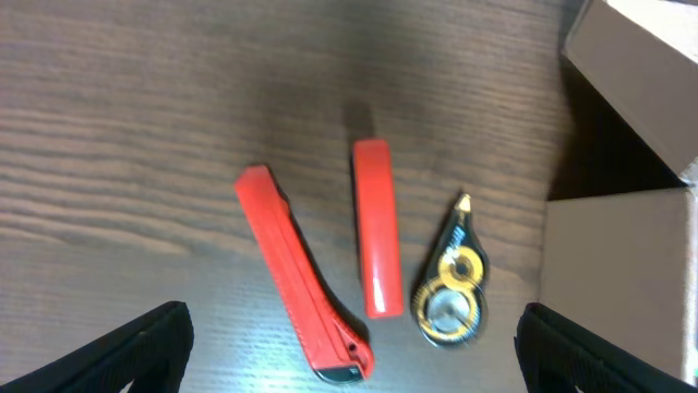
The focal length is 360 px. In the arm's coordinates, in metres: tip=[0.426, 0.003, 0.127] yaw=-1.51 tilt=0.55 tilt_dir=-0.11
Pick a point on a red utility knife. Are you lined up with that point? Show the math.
Red utility knife: pixel (338, 353)
Going straight down, the gripper lands at: (328, 267)
Offset right in the image ≈ 0.006 m
Offset up in the image ≈ -0.050 m
Image right, in the arm's axes = (cos(yaw), sin(yaw)) = (cos(-1.51), sin(-1.51)) = (0.061, -0.998)
Image up, in the arm's axes = (-sin(yaw), cos(yaw)) = (0.998, 0.061)
Move = offset right * image right + offset up * image up = 0.006 * (0.061, -0.998) + (-0.050) * (0.998, 0.061) = (-0.050, -0.009) m
Target = tip + move = (0.426, 0.003) + (-0.050, -0.009) = (0.376, -0.006) m
Distance to move = sqrt((-0.050)^2 + (-0.009)^2) = 0.051 m
Lined up (within 0.02 m)? 0.051 >= 0.02, so no
